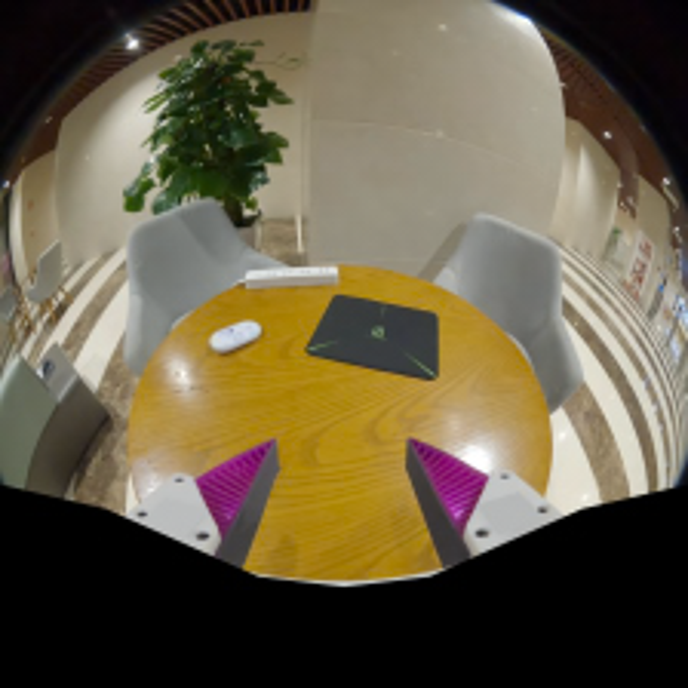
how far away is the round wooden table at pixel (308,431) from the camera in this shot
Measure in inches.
14.9 inches.
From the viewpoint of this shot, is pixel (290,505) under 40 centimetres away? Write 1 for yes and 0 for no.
1
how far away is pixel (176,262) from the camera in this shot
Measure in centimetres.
96.2 centimetres.
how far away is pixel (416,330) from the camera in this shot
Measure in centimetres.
55.1 centimetres.
